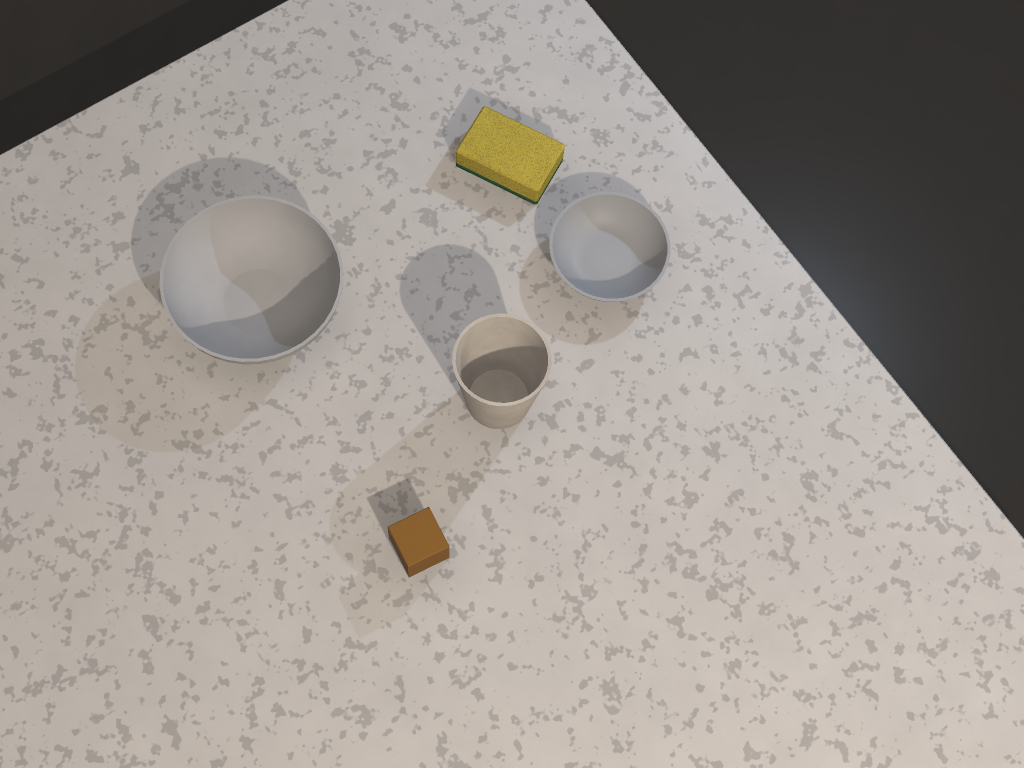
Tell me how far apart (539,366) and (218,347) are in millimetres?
295

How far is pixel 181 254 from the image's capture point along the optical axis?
1.41 m

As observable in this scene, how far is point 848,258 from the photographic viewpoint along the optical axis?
216.5 cm

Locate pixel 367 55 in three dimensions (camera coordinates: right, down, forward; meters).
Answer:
(-0.145, -0.329, 1.537)

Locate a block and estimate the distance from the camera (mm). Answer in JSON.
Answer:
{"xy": [419, 542], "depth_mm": 1321}

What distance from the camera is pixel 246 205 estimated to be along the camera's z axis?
1419mm

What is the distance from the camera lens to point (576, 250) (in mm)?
1465

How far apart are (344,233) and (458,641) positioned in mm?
407

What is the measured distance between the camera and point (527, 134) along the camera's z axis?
147.7 centimetres

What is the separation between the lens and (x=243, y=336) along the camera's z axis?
55.87 inches

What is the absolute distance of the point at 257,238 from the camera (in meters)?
1.44

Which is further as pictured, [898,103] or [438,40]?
[898,103]

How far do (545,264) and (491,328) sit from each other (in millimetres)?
138

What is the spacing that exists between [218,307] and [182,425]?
118 mm

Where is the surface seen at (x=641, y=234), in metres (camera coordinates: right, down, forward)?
(0.124, -0.143, 1.467)

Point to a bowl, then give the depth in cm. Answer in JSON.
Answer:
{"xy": [251, 279], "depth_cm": 144.1}

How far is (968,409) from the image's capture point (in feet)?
6.86

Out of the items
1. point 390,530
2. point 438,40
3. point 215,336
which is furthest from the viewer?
point 438,40

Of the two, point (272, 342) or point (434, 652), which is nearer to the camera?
point (434, 652)
